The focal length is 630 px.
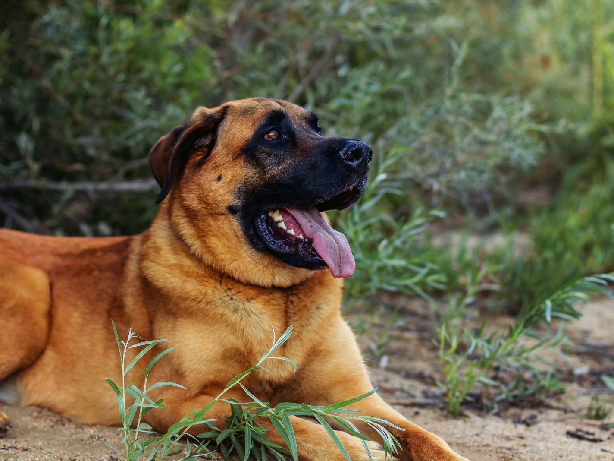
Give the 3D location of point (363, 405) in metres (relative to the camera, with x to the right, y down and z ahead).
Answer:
(0.23, 0.73, 2.61)

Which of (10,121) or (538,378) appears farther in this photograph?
(10,121)

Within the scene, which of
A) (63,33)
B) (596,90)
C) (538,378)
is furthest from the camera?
(596,90)

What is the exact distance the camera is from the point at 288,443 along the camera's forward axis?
83.1 inches

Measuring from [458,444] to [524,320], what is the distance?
0.71 meters

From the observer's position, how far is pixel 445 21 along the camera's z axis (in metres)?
5.04

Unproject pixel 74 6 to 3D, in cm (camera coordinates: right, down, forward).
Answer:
(-168, -162, 455)

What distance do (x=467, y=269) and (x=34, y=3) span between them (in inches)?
153

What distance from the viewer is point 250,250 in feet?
9.10

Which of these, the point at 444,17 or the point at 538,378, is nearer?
the point at 538,378

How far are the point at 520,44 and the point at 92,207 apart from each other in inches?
218

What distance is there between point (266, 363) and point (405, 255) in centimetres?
194

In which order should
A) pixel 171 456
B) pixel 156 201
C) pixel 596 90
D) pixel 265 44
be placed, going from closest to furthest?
pixel 171 456, pixel 156 201, pixel 265 44, pixel 596 90

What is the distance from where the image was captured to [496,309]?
4628mm

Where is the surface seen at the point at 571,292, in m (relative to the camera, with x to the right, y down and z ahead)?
(1.28, 0.30, 3.00)

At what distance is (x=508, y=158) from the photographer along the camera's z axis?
5186 mm

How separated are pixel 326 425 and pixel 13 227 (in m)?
3.77

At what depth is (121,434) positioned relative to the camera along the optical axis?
2702 mm

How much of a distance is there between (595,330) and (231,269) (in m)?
2.90

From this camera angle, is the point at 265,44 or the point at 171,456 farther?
the point at 265,44

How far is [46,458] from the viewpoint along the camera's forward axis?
2251mm

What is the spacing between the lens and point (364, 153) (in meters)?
2.77

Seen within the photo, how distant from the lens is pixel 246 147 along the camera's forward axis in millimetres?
2888
